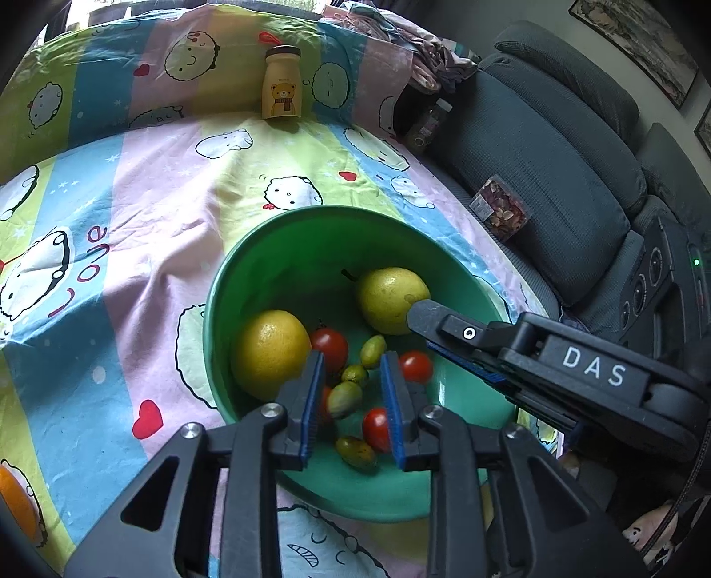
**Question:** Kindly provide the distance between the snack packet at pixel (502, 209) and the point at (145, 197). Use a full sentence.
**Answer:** Between the snack packet at pixel (502, 209) and the point at (145, 197), the distance is 23.9 in.

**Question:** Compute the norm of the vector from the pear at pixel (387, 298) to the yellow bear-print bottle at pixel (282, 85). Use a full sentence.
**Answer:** From the pear at pixel (387, 298) to the yellow bear-print bottle at pixel (282, 85) it is 15.1 in.

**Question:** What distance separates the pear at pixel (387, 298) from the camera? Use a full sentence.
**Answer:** The distance between the lens and the pear at pixel (387, 298) is 8.1 in.

